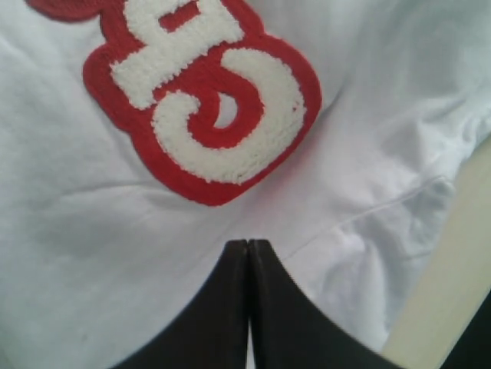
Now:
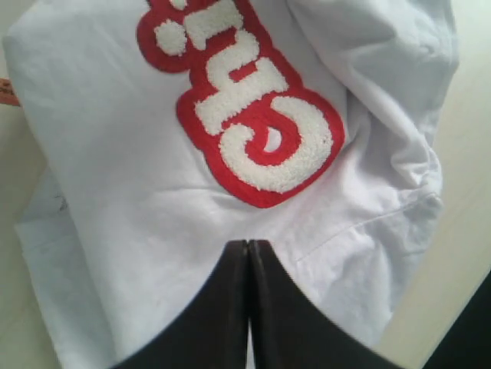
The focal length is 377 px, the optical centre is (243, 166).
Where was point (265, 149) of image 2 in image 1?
[216, 125]
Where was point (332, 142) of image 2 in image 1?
[305, 110]
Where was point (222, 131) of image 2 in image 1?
[154, 102]
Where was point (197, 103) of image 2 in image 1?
[115, 65]
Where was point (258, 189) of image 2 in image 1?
[208, 181]
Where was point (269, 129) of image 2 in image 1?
[220, 96]
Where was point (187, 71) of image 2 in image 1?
[96, 19]
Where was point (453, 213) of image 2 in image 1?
[461, 190]
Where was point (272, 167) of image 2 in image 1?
[226, 150]
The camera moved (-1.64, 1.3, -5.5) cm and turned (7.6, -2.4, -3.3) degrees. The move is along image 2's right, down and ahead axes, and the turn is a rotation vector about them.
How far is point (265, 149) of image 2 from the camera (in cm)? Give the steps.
Same point in image 1: (216, 125)
Lens distortion: small
Corrected for the turn = (216, 125) rotated by (-7.6, 2.4, 3.3) degrees = (233, 174)
Disparity in x = 233 - 265 = -32 px
Pixels from centre = 233 - 243 = -10 px
Depth = (focal length * move right - pixels from centre * move ahead) / disparity = (377 * (-1.64) - (-10) * (-5.5)) / (-32) = (-618.28 - 55) / (-32) = -673.28 / (-32) = 21.0 cm
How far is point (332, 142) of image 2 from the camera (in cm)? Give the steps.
Same point in image 1: (305, 110)
Lens distortion: small
Corrected for the turn = (305, 110) rotated by (-7.6, 2.4, 3.3) degrees = (322, 164)
Disparity in y = 164 - 142 = 22 px
Pixels from centre = 164 - 166 = -2 px
Depth = (focal length * move down - pixels from centre * move ahead) / disparity = (377 * 1.3 - (-2) * (-5.5)) / 22 = (490.1 - 11) / 22 = 479.1 / 22 = 21.8 cm
